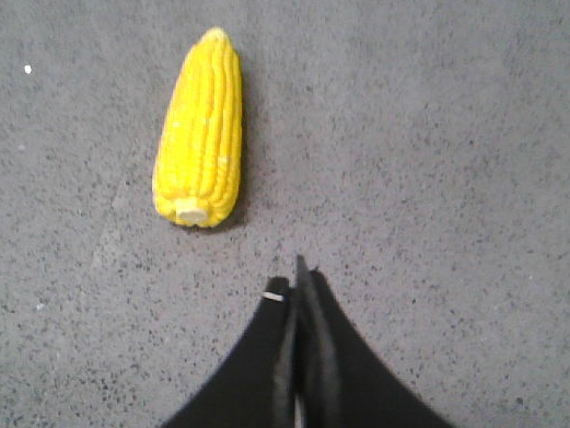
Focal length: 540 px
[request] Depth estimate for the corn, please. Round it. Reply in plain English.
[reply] About 0.31 m from the camera.
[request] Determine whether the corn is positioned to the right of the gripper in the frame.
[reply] No.
